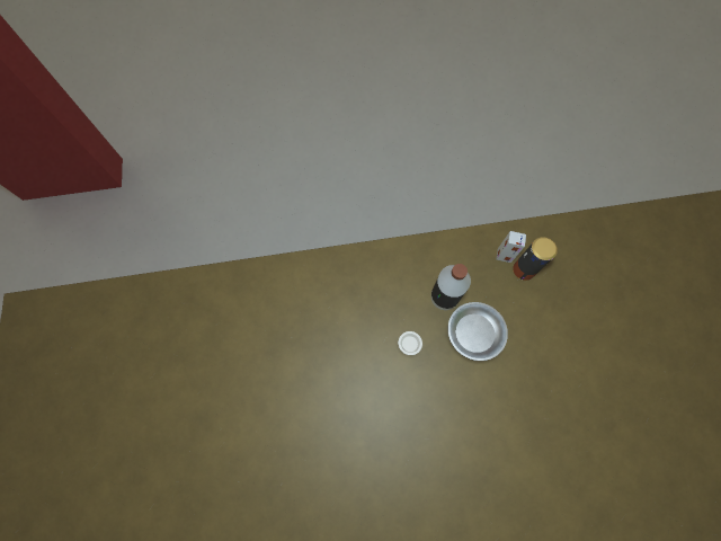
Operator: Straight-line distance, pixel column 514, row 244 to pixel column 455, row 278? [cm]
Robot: 19.0
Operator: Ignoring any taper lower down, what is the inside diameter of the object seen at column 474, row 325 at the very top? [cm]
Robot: 12.3
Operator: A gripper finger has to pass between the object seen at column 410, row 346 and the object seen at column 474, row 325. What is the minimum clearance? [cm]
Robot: 5.9
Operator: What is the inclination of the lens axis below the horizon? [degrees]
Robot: 69
